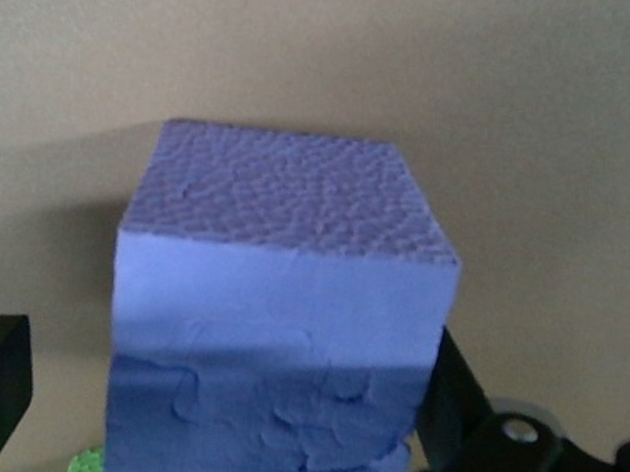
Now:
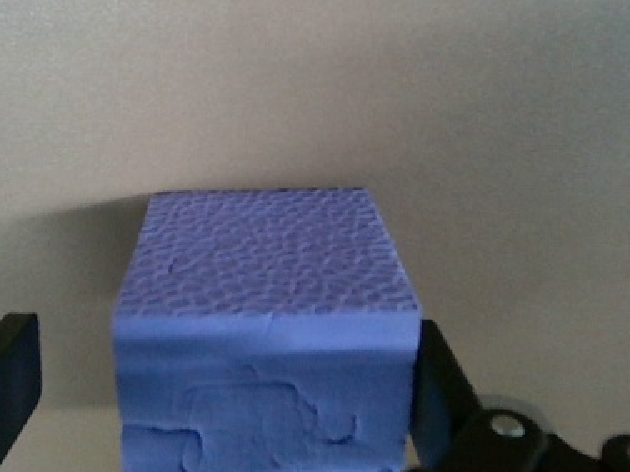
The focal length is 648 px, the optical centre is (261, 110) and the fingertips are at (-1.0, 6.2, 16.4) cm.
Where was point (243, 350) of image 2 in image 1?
[260, 286]
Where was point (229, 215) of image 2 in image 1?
[247, 151]
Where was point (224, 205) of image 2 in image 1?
[241, 141]
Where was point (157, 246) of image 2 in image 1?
[170, 169]
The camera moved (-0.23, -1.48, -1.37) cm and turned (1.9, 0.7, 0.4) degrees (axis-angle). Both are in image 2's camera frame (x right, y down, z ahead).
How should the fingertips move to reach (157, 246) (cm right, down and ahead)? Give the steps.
In image 1: (170, 169)
Lens distortion: small
With the camera's turn undone = (170, 169) rotated by (-1.9, -0.7, -0.4) degrees = (162, 192)
Disparity in y = 192 - 246 = -54 px
Pixels from centre = 192 - 110 = 82 px
Depth = (focal length * move down - pixels from centre * move ahead) / disparity = (648 * (-1.48) - 82 * (-1.37)) / (-54) = (-959.04 - (-112.34)) / (-54) = -846.7 / (-54) = 15.7 cm
Right of the camera = (x - centre x) * depth / focal length = (157 - 261) * 15.7 / 648 = -2.5 cm
Down from the camera = (y - centre y) * depth / focal length = (246 - 110) * 15.7 / 648 = 3.3 cm
From the fingertips = (right, down, depth) - fingertips = (-2.5, 3.3, 15.7) - (-1.0, 6.2, 16.4) = (-1.5, -2.9, -0.7) cm
Would the fingertips close on that exact spot? no
